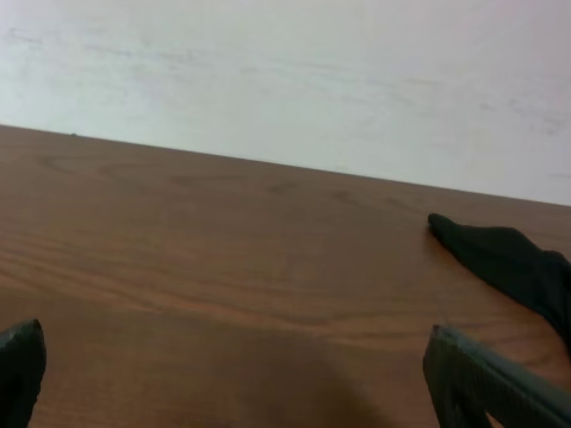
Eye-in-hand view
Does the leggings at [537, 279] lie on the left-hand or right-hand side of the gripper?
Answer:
right
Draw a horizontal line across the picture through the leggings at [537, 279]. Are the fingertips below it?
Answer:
yes
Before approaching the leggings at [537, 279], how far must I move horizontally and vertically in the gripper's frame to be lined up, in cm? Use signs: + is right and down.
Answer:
30.3, 15.2
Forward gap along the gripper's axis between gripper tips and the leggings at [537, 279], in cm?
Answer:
25.4
